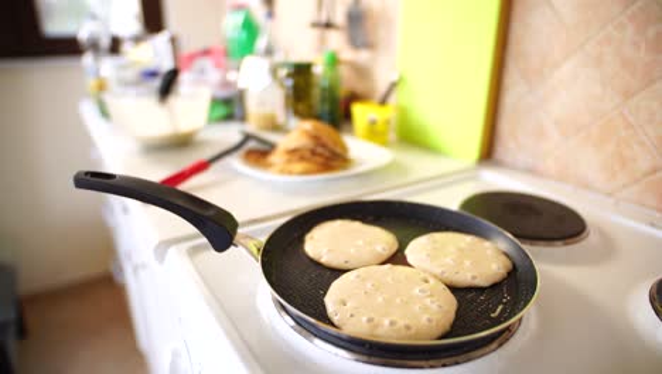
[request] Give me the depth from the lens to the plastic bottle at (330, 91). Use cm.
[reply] Its depth is about 115.9 centimetres.
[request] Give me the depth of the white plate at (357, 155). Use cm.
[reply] Its depth is about 98.7 centimetres.
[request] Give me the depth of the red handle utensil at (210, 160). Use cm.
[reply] Its depth is about 93.3 centimetres.
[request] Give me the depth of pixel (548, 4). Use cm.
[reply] Its depth is about 83.6 centimetres.
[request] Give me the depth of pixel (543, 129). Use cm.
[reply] Its depth is about 88.2 centimetres.
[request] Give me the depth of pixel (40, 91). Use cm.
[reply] Its depth is about 162.6 centimetres.
